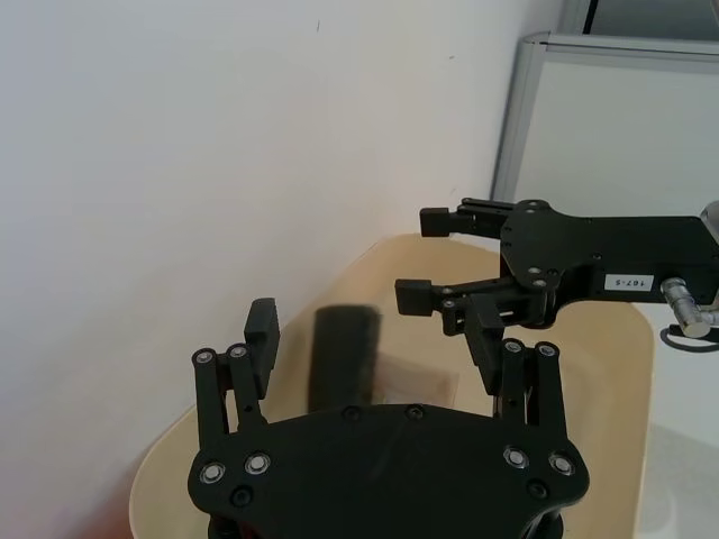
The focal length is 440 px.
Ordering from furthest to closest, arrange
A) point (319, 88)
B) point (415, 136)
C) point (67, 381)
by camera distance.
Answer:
point (415, 136)
point (319, 88)
point (67, 381)

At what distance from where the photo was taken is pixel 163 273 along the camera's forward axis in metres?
0.243

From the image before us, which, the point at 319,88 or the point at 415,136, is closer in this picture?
the point at 319,88

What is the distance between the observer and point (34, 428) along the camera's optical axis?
0.670 ft

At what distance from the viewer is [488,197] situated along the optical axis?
0.706 meters

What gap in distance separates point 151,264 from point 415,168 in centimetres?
29.7

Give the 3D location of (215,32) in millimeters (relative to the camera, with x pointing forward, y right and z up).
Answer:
(217, -71, 118)

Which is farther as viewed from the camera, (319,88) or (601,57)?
(601,57)

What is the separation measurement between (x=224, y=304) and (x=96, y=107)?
145 millimetres

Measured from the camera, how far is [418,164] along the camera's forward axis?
1.505 feet

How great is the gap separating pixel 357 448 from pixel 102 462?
20.6 centimetres

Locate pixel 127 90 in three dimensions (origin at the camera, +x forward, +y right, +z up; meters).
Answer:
(0.192, -0.101, 0.079)

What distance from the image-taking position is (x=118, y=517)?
0.267 m

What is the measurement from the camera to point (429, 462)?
0.347ft

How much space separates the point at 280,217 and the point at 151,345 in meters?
0.117

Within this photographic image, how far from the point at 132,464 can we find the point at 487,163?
57.3 centimetres

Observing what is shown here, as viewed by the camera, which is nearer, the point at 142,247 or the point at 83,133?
the point at 83,133

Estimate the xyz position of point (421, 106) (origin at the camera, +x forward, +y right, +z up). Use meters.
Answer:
(0.419, 0.060, 0.157)

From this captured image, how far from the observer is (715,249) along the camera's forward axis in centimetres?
19.2

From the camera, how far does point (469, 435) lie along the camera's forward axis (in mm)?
112

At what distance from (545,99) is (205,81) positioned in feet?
1.771

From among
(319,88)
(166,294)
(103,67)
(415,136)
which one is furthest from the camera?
(415,136)

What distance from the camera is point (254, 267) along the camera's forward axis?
0.307 metres
